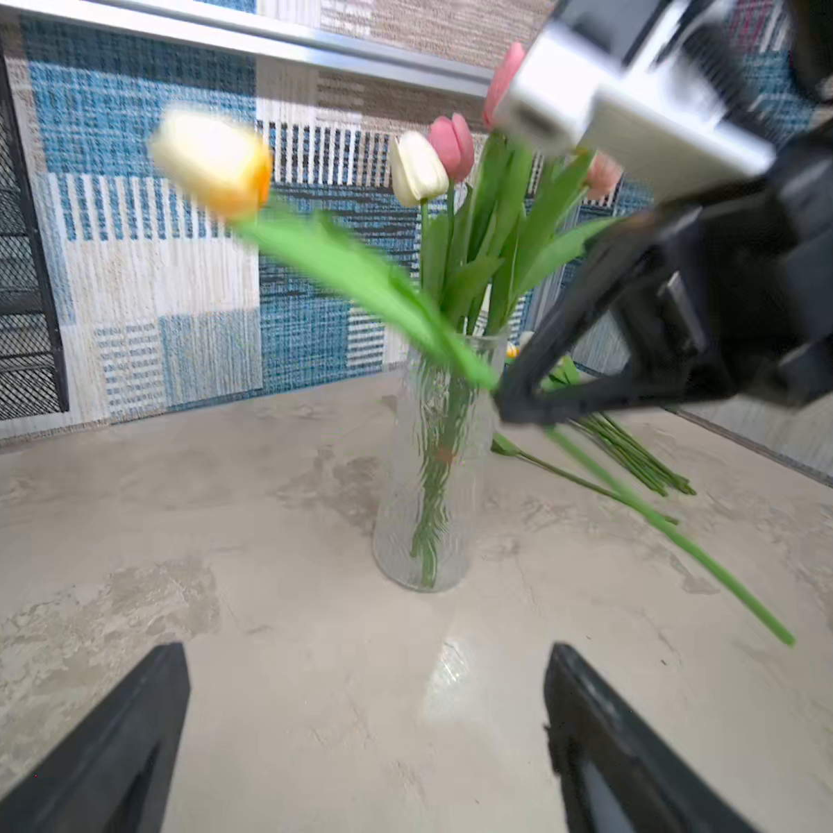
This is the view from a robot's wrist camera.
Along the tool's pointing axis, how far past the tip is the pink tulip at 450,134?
11.3 inches
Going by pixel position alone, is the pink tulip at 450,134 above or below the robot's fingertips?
Above
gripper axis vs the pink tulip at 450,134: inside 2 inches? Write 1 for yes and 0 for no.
0
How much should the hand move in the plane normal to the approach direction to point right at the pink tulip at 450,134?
2.5 inches right; 3.8 inches up
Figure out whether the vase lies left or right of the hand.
Right
